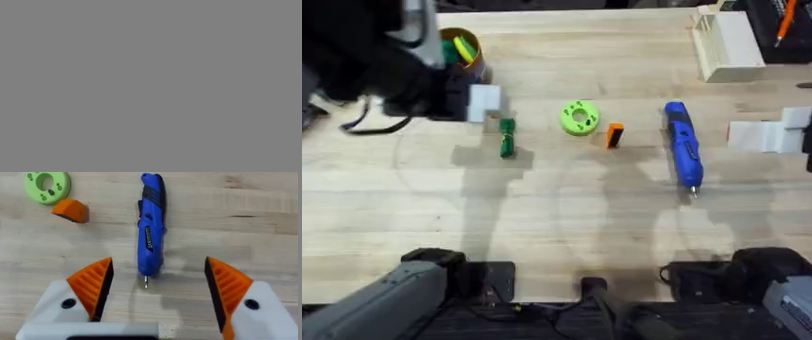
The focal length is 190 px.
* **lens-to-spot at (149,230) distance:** 36.2 cm
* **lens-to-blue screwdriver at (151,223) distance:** 36.3 cm
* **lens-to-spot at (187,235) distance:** 39.8 cm
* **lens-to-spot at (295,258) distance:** 38.2 cm
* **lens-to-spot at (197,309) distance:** 39.6 cm
